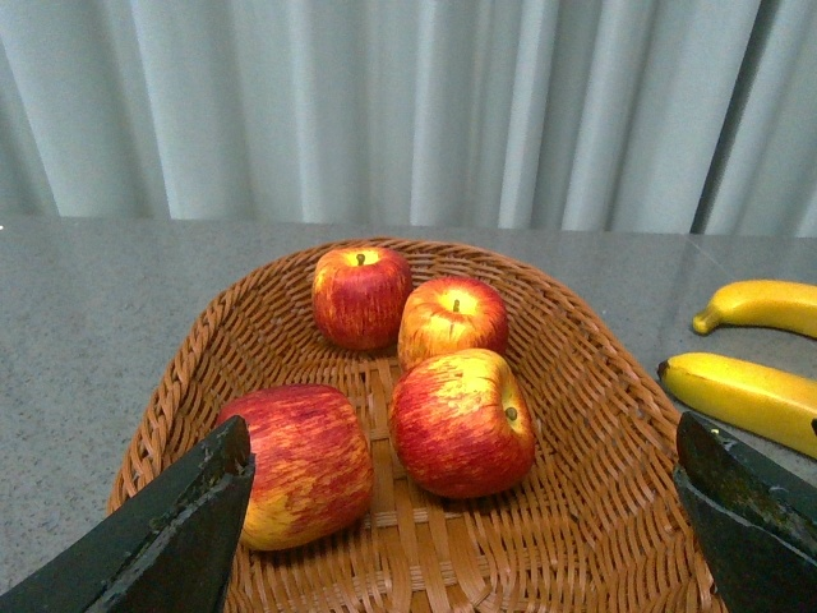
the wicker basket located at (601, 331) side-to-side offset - Right by 4.0 inches
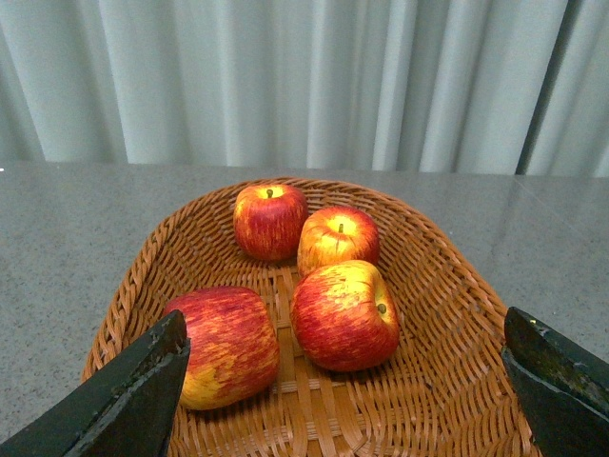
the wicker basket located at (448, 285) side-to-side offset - Right by 3.7 inches
